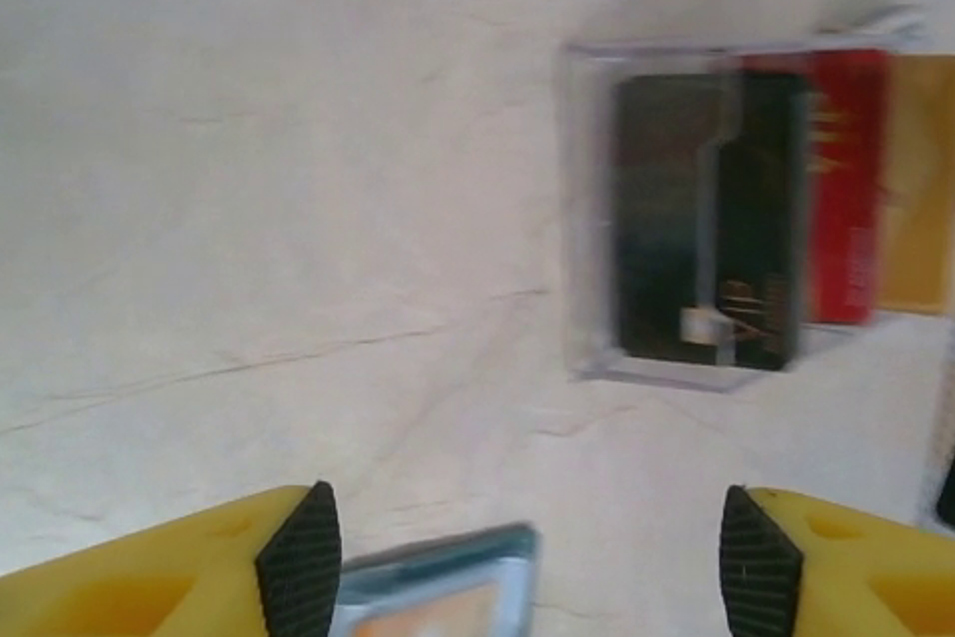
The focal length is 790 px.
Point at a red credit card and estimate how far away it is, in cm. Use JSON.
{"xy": [848, 118], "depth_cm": 24.6}
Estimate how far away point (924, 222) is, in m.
0.265
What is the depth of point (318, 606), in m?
0.086
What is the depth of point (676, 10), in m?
0.270
